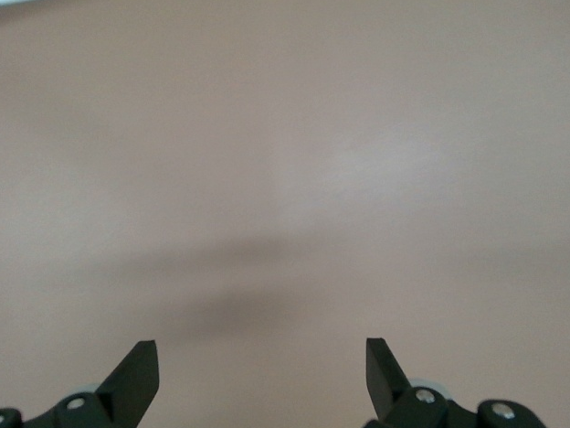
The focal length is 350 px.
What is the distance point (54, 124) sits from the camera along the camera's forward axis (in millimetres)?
452

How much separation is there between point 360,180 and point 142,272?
294mm

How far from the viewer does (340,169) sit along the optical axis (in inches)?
16.70

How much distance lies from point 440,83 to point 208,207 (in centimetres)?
31.4

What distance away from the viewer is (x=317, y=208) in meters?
0.43

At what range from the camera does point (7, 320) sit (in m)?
0.46

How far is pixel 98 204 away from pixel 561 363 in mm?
593

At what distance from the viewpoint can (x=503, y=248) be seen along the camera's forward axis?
0.41 m

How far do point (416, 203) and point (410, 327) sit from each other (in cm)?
14.9

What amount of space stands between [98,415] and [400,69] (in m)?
0.43

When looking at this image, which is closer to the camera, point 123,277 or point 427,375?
point 427,375

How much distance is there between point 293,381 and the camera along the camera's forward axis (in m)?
0.43

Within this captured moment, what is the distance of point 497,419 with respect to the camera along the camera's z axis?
91 millimetres

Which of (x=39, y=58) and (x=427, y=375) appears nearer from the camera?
(x=427, y=375)

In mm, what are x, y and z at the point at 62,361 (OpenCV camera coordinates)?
(-290, 192, 455)

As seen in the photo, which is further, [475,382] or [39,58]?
[39,58]

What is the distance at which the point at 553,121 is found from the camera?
404 millimetres

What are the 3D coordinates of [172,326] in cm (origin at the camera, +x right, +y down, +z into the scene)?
(-14.2, 14.1, 44.4)

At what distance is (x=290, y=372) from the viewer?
0.43m

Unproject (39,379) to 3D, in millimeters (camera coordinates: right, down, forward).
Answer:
(-321, 216, 457)

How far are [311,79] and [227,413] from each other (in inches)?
16.79
